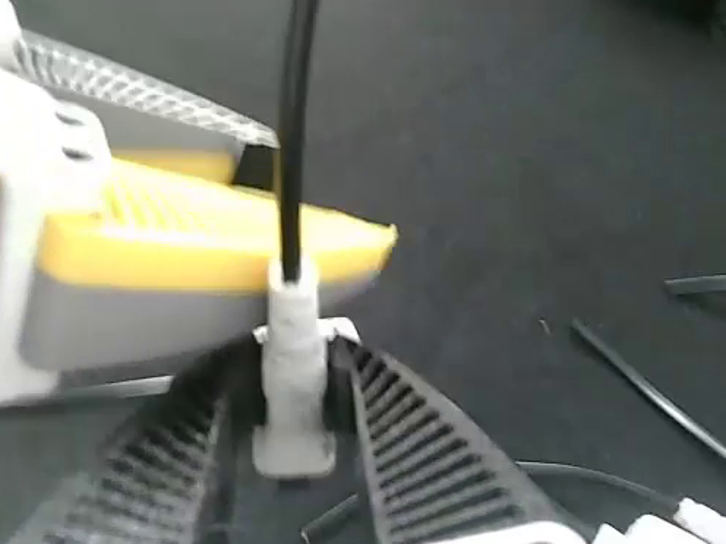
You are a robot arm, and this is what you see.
- straight-line distance the plug @ [289, 416] to pixel [559, 471]: 14.7 cm
- pixel [467, 195] minus the plug @ [289, 416] depth: 20.7 cm
- further back: pixel [420, 310] or pixel [559, 471]: pixel [420, 310]
- distance pixel [420, 310] to pixel [173, 287]: 19.4 cm
